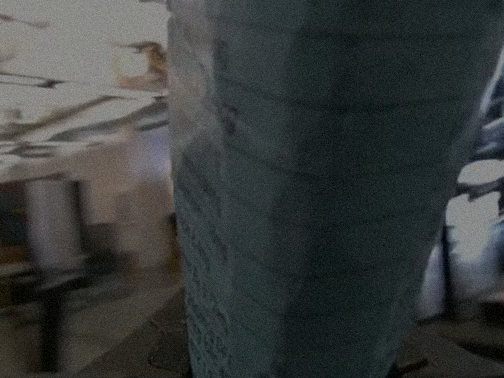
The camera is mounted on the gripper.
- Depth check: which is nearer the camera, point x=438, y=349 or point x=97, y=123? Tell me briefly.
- Should be point x=438, y=349.
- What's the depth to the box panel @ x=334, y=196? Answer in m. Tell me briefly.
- Maybe 0.05 m.
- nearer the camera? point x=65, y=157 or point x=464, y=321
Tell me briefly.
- Going with point x=464, y=321.
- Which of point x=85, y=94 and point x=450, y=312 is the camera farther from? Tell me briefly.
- I'd go with point x=85, y=94.
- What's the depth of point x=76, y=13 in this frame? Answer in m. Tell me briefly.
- Maybe 3.16 m.
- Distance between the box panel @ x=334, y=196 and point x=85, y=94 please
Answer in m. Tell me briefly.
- Estimated: 3.76 m.
